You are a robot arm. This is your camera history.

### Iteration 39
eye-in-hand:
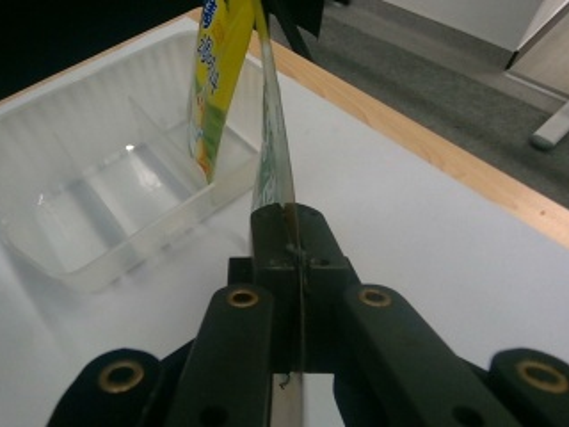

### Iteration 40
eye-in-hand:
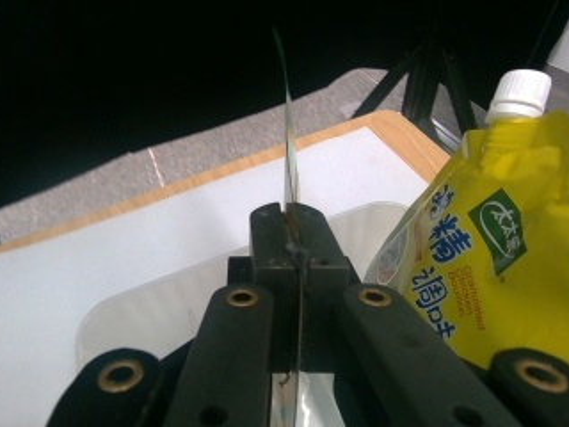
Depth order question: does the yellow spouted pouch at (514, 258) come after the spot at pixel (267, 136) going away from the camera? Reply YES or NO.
NO.
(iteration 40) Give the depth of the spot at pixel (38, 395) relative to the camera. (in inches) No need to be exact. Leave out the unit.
11
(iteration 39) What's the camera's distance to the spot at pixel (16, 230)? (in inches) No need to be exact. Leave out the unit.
12
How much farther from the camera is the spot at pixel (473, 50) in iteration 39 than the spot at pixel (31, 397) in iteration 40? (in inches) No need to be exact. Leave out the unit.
52
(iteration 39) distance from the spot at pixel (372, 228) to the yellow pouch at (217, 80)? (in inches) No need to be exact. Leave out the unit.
7
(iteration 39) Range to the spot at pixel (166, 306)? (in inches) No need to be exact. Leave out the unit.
12
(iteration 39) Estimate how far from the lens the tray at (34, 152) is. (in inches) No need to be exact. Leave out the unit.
13
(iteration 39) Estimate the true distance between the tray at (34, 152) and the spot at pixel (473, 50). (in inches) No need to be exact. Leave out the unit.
67
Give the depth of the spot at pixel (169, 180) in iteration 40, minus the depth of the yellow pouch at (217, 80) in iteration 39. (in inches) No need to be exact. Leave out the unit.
43
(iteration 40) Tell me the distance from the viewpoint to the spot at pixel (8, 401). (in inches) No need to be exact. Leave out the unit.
11
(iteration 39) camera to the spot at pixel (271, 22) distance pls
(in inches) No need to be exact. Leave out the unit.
63
